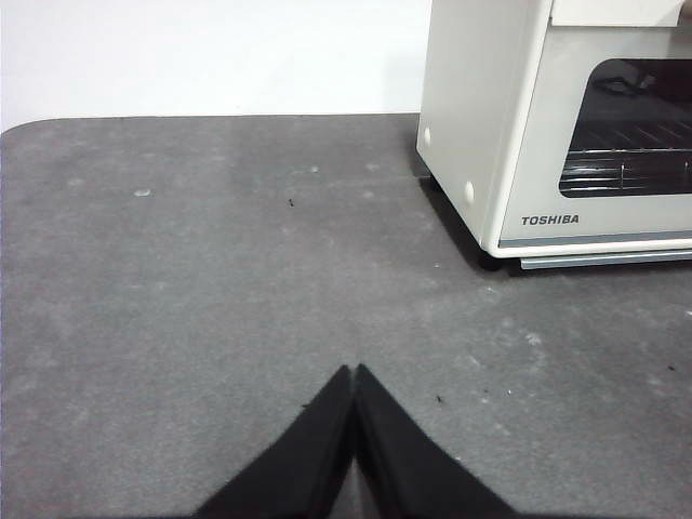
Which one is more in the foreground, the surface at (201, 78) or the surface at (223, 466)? That's the surface at (223, 466).
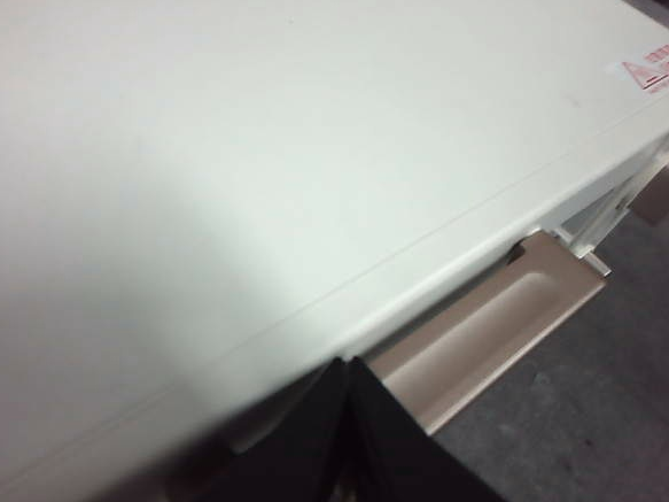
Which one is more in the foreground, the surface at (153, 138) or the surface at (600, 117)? That's the surface at (153, 138).
